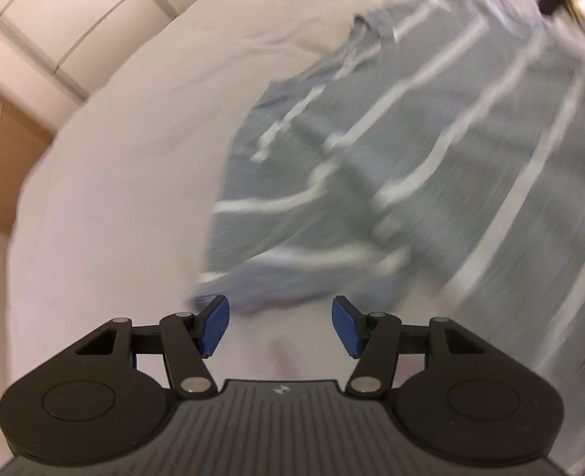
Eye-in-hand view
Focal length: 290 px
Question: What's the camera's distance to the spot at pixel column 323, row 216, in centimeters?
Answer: 22.0

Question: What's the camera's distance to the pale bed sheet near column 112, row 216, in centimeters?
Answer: 31.9

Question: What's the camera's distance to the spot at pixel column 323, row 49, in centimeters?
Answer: 31.6

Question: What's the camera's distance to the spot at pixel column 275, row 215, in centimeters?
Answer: 23.5

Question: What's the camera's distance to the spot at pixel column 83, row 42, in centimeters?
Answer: 92.0

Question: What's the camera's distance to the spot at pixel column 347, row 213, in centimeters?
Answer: 21.4

